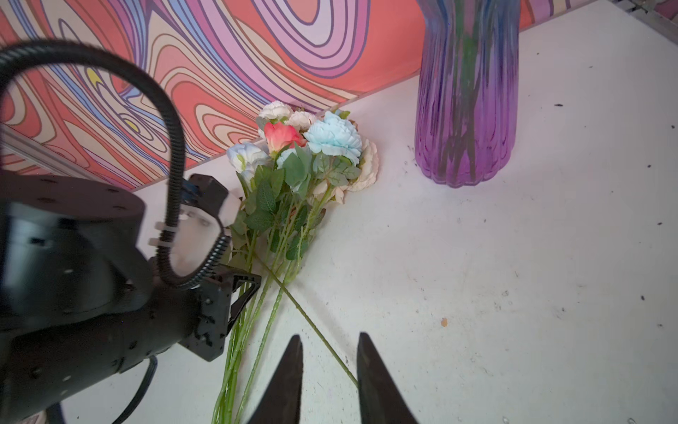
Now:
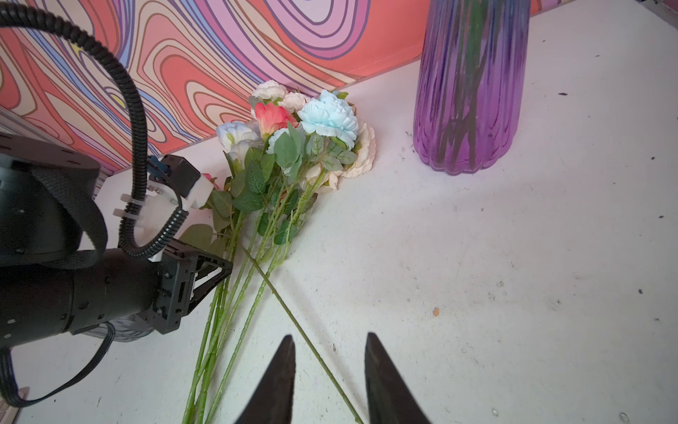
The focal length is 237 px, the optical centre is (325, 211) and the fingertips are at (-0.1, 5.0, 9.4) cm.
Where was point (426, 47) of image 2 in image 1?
[423, 68]
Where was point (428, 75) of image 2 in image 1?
[427, 94]
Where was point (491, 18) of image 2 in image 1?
[482, 47]
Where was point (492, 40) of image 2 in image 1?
[484, 65]
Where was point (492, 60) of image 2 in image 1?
[486, 81]
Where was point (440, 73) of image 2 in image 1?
[438, 93]
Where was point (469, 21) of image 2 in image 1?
[462, 49]
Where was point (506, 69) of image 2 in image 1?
[500, 88]
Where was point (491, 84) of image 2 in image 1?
[486, 101]
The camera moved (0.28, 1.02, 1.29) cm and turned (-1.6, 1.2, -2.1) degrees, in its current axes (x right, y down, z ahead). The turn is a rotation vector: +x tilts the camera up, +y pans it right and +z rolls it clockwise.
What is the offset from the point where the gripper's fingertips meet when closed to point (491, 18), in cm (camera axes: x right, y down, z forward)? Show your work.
Same point in image 1: (482, 47)
Lens distortion: small
Without the rotation = (482, 47) rotated by (1.6, -1.2, 2.1) degrees = (484, 45)
Parallax in y = 45 − 18 = 27 px
Pixels from centre = 45 − 211 = -166 px
Depth = (focal length × move down − pixels from centre × move ahead) / parallax = (237 × 1.02 − (-166) × 1.29) / 27 = (241.74 − (-214.14)) / 27 = 455.88 / 27 = 16.9 cm
Right of the camera ≈ 11.9 cm
Down from the camera ≈ -12.9 cm
Offset = (right, down, depth) − fingertips = (11.9, -12.9, 16.9) − (-0.1, 5.0, 9.4) = (12.0, -17.9, 7.5) cm
Is that point where the fingertips would close? no
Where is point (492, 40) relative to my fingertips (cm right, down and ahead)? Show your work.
Same point in image 1: (484, 65)
Lens distortion: small
Without the rotation = (484, 65) rotated by (1.6, -1.2, 2.1) degrees = (485, 64)
Parallax in y = 64 − 40 = 24 px
Pixels from centre = 64 − 211 = -147 px
Depth = (focal length × move down − pixels from centre × move ahead) / parallax = (237 × 1.02 − (-147) × 1.29) / 24 = (241.74 − (-189.63)) / 24 = 431.37 / 24 = 18.0 cm
Right of the camera ≈ 12.7 cm
Down from the camera ≈ -12.2 cm
Offset = (right, down, depth) − fingertips = (12.7, -12.2, 18.0) − (-0.1, 5.0, 9.4) = (12.8, -17.2, 8.6) cm
Is that point where the fingertips would close? no
